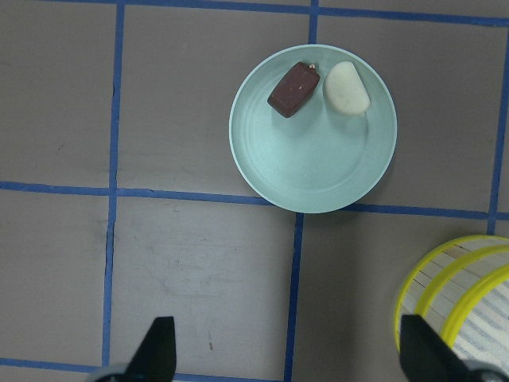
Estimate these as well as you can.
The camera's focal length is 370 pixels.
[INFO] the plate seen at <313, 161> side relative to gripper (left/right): right
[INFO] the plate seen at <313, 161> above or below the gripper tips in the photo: above
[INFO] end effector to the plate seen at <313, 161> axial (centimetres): 31.2
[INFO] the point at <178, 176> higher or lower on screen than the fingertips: higher
